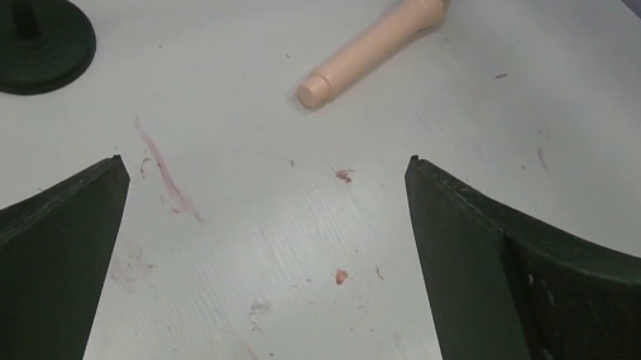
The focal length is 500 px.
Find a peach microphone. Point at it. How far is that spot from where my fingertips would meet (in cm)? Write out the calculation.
Where the fingertips would meet: pixel (265, 172), depth: about 14.9 cm
Peach microphone: pixel (422, 9), depth: about 55.0 cm
Ahead = object depth - fingertip depth = 55.0 - 14.9 = 40.1 cm
Right of the fingertips: about 15.8 cm
Down from the fingertips: about -13.0 cm
Straight-line distance = sqrt(ahead^2 + right^2 + down^2) = sqrt(40.1^2 + 15.8^2 + (-13.0)^2) = 45.0 cm
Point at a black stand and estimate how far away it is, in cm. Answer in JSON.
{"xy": [34, 53], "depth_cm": 43.0}
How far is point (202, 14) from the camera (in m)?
0.52
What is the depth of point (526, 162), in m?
0.52
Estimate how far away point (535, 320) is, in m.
0.07
